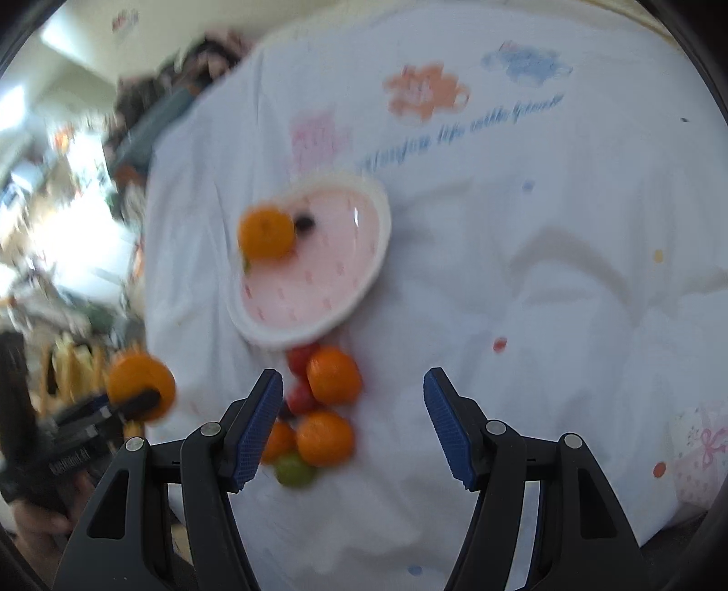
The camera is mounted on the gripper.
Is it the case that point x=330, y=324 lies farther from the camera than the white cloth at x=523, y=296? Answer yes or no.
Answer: yes
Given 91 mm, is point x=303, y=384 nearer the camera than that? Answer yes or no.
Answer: no
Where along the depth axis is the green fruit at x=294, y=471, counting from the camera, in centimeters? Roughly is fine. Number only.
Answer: 18
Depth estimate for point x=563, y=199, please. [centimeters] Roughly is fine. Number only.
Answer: 17
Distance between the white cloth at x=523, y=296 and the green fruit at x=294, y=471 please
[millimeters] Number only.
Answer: 211
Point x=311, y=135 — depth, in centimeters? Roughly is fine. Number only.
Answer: 35
